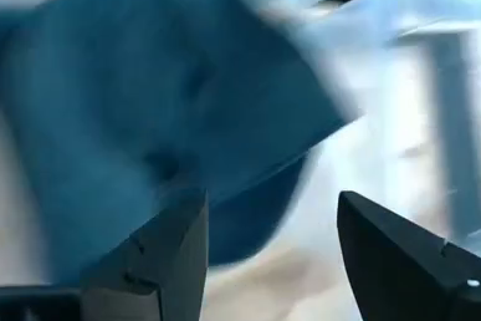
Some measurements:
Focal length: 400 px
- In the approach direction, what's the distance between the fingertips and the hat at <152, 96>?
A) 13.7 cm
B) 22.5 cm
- A)
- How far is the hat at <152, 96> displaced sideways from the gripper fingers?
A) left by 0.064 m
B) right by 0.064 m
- A)
